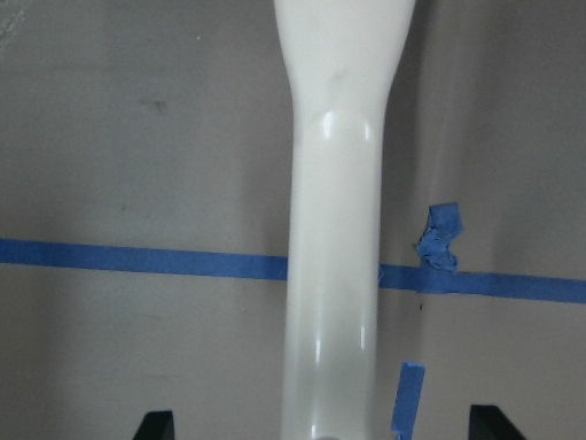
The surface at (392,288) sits 21 cm from the camera.
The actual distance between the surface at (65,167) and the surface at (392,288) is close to 13 cm.
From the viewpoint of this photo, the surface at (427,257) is 20 cm away.
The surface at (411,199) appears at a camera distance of 20 cm.
